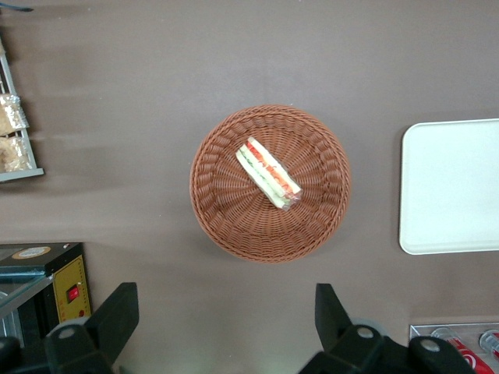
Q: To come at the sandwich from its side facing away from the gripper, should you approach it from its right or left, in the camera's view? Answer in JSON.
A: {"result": "right"}
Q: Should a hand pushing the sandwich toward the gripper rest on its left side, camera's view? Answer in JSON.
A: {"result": "no"}
